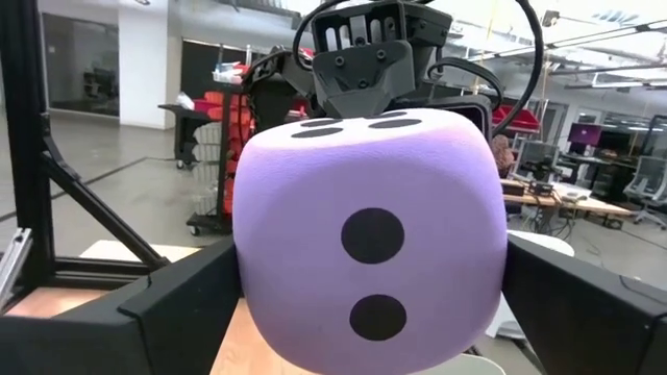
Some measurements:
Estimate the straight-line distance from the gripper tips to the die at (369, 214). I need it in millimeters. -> 26 millimeters
